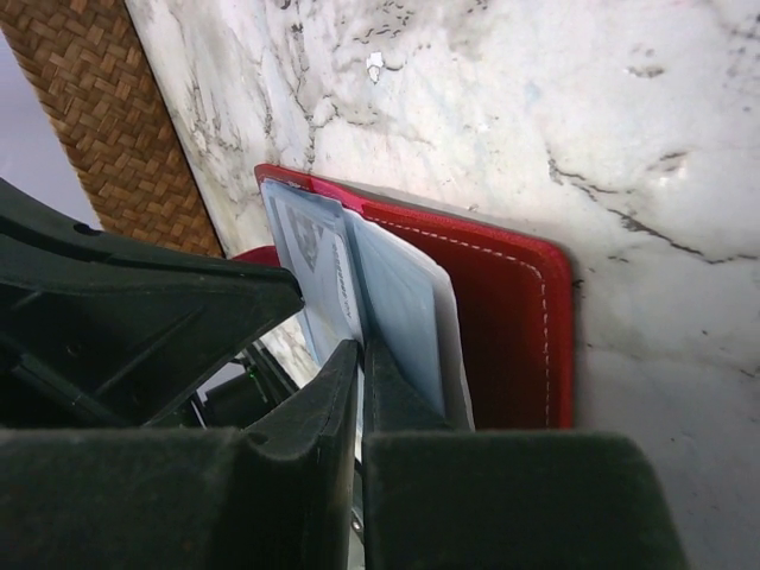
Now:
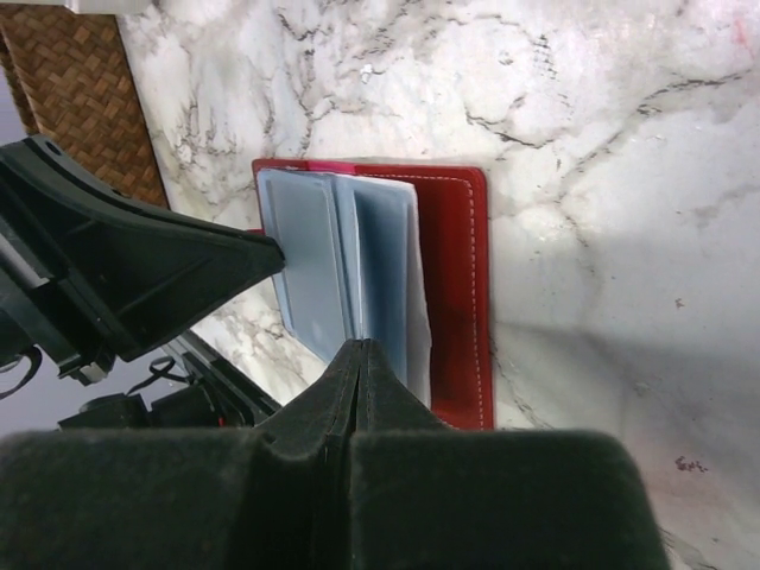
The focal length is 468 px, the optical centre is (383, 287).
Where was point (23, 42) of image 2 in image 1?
[15, 19]
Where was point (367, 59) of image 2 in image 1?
[374, 45]
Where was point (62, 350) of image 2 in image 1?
moved
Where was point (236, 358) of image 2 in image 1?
[281, 358]
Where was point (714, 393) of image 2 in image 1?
out of view
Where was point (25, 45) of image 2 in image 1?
[18, 23]
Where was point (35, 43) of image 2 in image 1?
[28, 19]
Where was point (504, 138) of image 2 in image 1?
[629, 224]
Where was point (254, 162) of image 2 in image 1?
[257, 168]
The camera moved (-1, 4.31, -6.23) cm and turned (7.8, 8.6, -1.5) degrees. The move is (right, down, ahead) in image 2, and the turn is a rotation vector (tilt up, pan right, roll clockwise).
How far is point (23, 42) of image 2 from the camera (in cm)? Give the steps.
In image 1: (15, 19)
Lens distortion: small
Corrected for the turn = (15, 19) rotated by (-7.8, -8.6, 1.5) degrees = (-73, 57)
Disparity in x = -73 − 23 = -96 px
Pixels from centre = -73 − 383 = -456 px
Depth = (focal length × move right − pixels from centre × move ahead) ÷ disparity = (468 × (-1) − (-456) × (-6.23)) ÷ (-96) = (-468 − 2840.88) ÷ (-96) = -3308.88 ÷ (-96) = 34.5 cm
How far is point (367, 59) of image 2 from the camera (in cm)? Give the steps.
In image 1: (374, 45)
Lens distortion: small
Corrected for the turn = (374, 45) rotated by (-7.8, -8.6, 1.5) degrees = (311, 117)
Disparity in y = 117 − 59 = 58 px
Pixels from centre = 117 − 287 = -170 px
Depth = (focal length × move down − pixels from centre × move ahead) ÷ disparity = (468 × 4.31 − (-170) × (-6.23)) ÷ 58 = (2017.08 − 1059.1) ÷ 58 = 957.98 ÷ 58 = 16.5 cm
